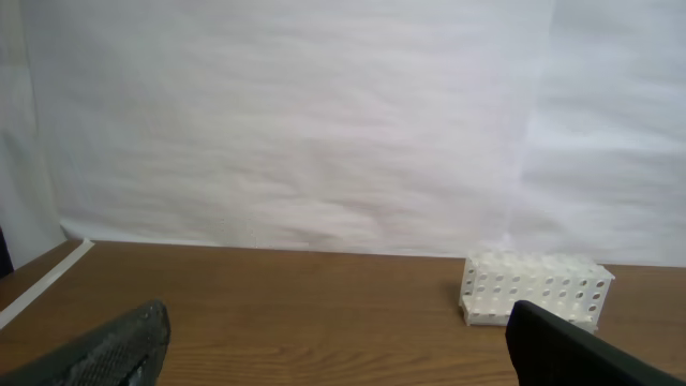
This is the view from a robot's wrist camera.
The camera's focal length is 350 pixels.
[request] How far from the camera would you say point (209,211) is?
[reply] 66.7 centimetres
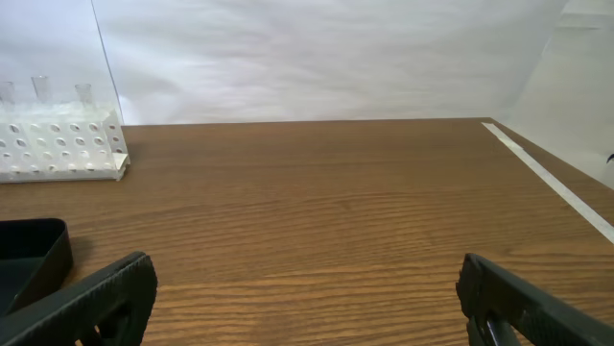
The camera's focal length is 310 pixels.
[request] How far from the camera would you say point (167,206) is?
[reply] 39.0 centimetres
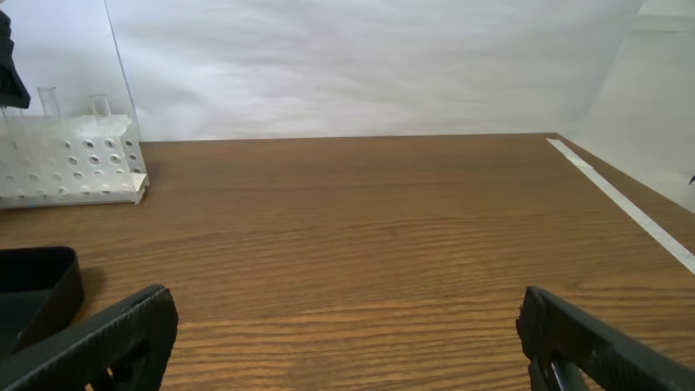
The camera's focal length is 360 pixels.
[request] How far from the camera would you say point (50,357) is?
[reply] 6.1 centimetres
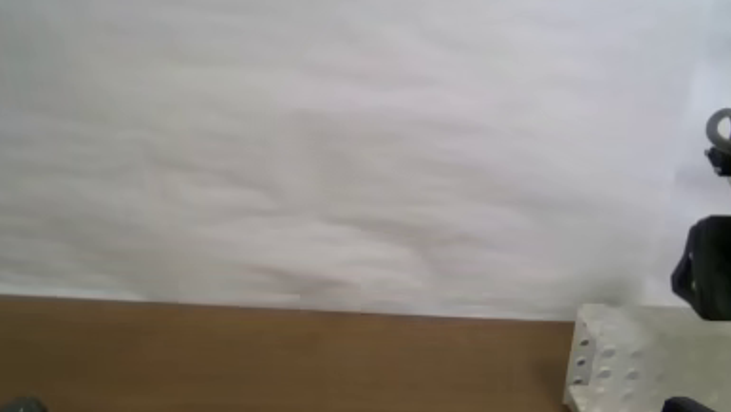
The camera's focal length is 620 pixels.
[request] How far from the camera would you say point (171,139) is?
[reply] 62.2 centimetres
